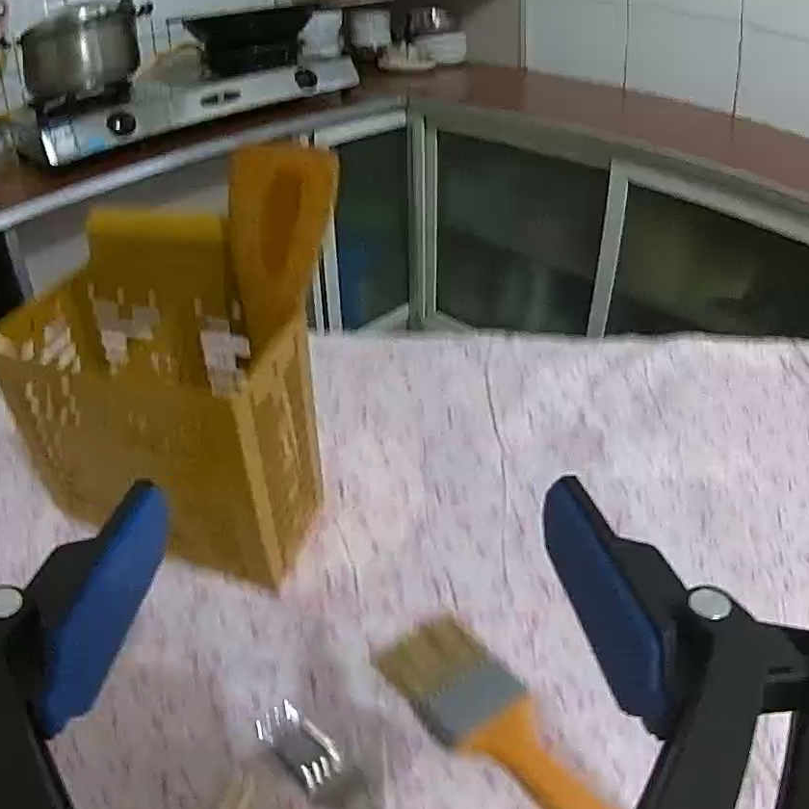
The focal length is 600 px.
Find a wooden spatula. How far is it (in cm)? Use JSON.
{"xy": [278, 187], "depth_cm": 24.9}
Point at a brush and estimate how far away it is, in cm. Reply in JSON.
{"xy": [476, 709], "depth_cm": 20.9}
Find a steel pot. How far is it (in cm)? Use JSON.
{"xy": [80, 48], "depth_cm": 93.6}
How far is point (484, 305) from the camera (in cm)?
145.5
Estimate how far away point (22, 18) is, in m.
1.124
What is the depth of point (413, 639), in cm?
24.3
